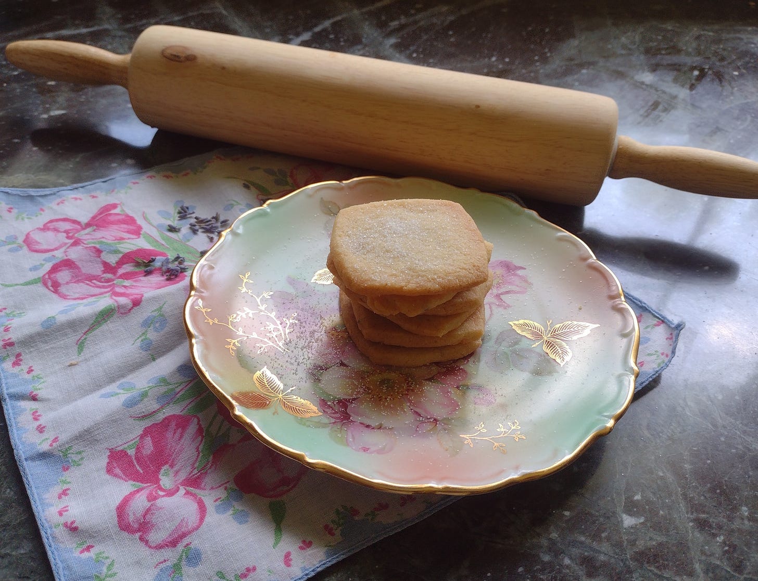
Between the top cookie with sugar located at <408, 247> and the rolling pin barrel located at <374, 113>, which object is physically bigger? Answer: The rolling pin barrel
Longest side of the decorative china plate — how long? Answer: 19.0 centimeters
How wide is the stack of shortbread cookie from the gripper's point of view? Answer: 6.7 centimeters
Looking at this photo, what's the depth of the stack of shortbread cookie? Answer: 38.7 centimeters
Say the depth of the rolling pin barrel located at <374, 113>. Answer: 49.7 centimeters
